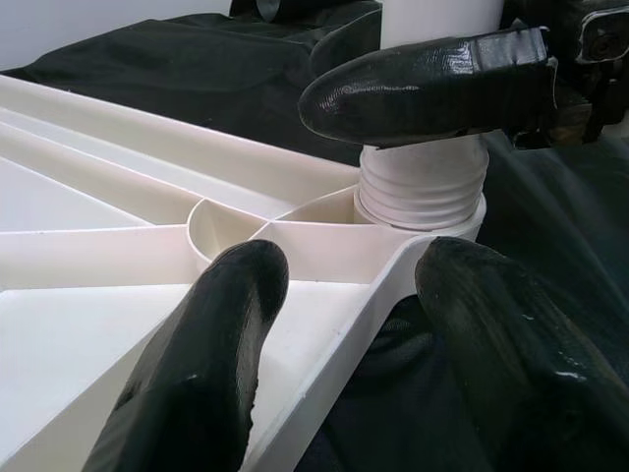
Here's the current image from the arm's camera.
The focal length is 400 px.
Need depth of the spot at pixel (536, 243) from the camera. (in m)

Approximately 0.191 m

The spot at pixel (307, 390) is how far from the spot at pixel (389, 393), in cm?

Approximately 4.5 cm

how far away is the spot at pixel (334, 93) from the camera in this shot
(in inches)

Approximately 4.5 in

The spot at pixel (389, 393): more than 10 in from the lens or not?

No

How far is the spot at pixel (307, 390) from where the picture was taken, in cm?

Approximately 10.7 cm

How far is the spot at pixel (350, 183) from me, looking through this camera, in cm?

Approximately 18.6 cm

